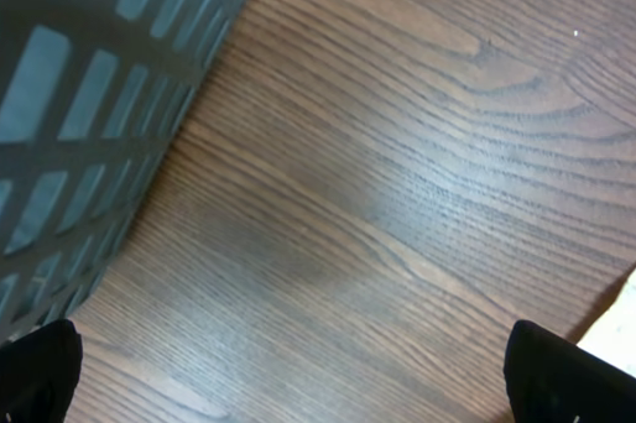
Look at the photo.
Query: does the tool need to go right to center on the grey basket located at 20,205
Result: no
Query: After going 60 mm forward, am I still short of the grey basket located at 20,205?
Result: no
